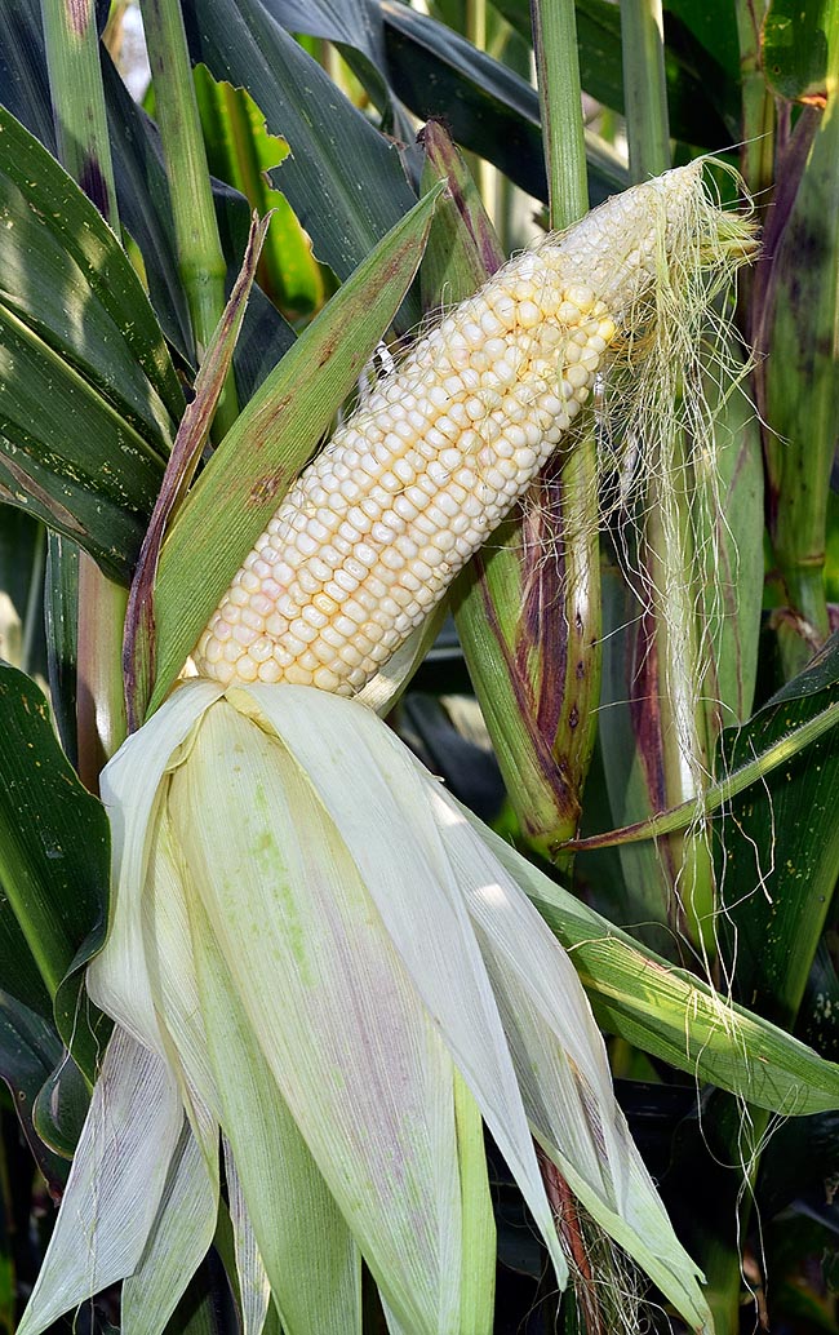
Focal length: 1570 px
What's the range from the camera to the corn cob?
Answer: Roughly 40.4 cm.
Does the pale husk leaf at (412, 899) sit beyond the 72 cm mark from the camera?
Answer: Nope.
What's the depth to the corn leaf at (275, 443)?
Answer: Roughly 39.8 cm.
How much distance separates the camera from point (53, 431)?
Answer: Roughly 39.0 cm.
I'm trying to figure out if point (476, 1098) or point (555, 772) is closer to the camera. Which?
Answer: Point (476, 1098).
